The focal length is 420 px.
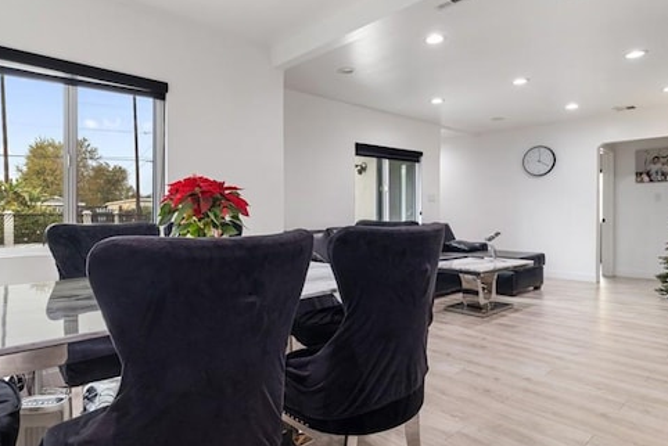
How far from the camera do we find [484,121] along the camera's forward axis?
707 centimetres

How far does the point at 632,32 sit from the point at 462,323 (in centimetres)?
285

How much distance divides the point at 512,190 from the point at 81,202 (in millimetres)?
7015

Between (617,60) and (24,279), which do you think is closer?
(24,279)

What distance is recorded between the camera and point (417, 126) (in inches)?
275

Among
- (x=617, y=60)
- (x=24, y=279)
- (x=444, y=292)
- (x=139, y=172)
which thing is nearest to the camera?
(x=24, y=279)

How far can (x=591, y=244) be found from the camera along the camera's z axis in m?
6.78

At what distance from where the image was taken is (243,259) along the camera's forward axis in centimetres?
80

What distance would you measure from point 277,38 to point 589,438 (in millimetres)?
3563

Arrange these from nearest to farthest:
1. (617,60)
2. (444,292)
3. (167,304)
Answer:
(167,304) < (617,60) < (444,292)

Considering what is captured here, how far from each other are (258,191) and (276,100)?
91cm

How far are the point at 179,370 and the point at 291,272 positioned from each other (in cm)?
29

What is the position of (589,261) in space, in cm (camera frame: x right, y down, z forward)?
(398, 59, 679)

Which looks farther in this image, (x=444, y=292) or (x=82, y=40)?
(x=444, y=292)

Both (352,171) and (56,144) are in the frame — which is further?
(352,171)

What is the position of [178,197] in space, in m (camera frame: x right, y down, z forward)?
(-0.58, -0.10, 1.53)

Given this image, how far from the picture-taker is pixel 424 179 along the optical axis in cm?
706

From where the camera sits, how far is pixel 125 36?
9.86 ft

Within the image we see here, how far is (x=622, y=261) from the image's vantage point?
24.4 ft

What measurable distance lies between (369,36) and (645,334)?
3495 mm

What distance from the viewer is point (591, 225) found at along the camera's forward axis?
267 inches

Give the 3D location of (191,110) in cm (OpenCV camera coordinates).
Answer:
(-117, -93, 337)

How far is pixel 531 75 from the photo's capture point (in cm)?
468
